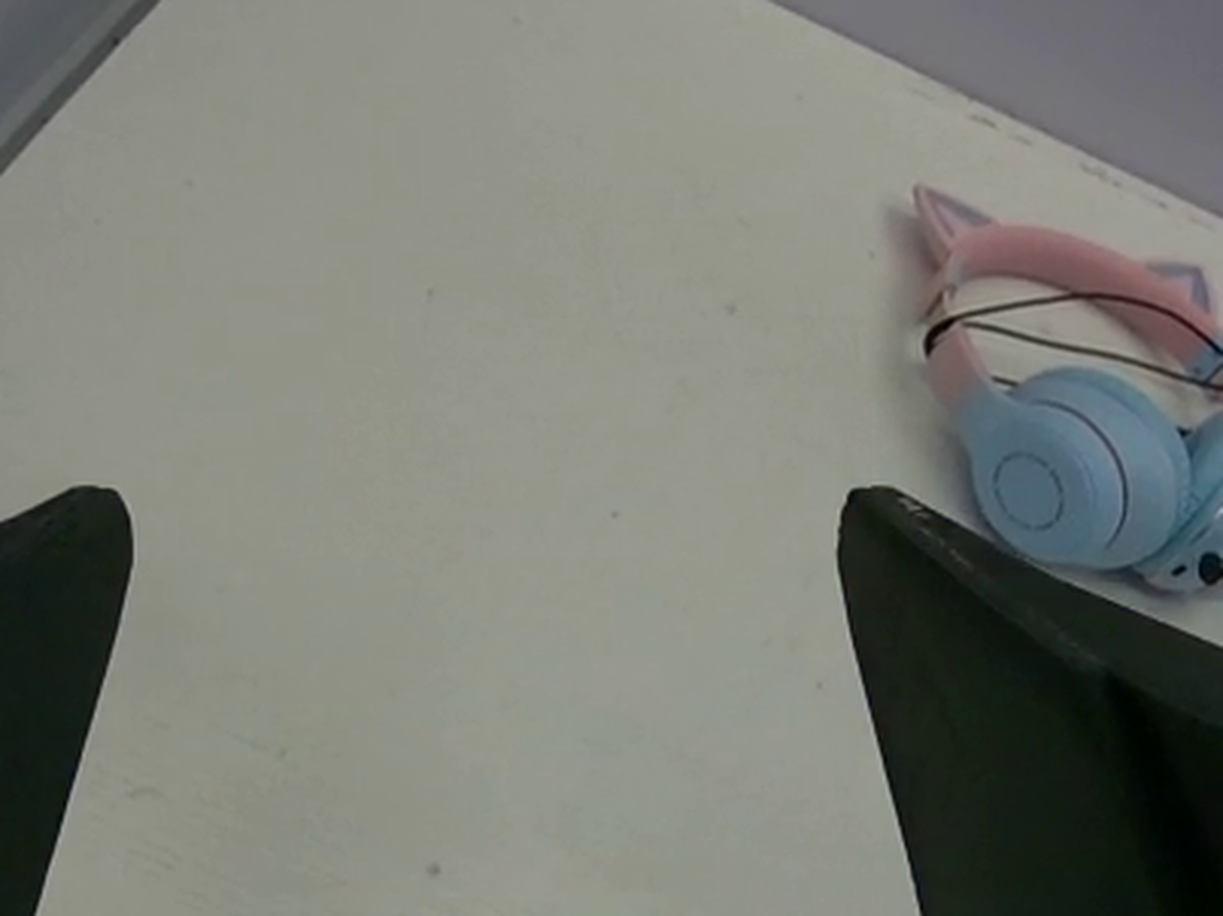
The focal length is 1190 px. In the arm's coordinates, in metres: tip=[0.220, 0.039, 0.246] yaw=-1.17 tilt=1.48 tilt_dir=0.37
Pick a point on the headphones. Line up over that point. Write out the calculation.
Headphones: at (1087, 477)
Going straight down, the gripper lands at: (280, 903)
Offset right in the image ≈ 0.291 m
Offset up in the image ≈ 0.157 m
Image right, in the arm's axes = (cos(yaw), sin(yaw)) = (cos(-1.17), sin(-1.17)) = (0.390, -0.921)
Image up, in the arm's axes = (-sin(yaw), cos(yaw)) = (0.921, 0.390)
Move = offset right × image right + offset up × image up = 0.291 × (0.390, -0.921) + 0.157 × (0.921, 0.390) = (0.258, -0.207) m
Goal = tip + move = (0.220, 0.039) + (0.258, -0.207) = (0.478, -0.168) m
Distance to move = √(0.258² + (-0.207)²) = 0.331 m
Lined up already (within 0.02 m)? 0.331 ≥ 0.02, so no
